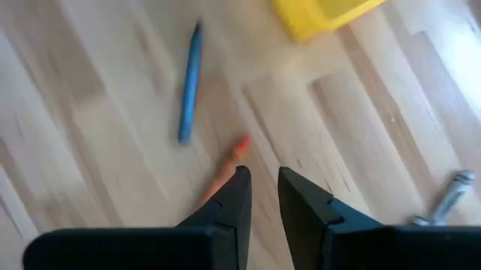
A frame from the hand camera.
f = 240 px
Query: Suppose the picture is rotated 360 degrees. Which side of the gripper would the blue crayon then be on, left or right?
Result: left
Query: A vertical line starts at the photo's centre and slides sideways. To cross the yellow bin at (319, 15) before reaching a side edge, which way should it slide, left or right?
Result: right
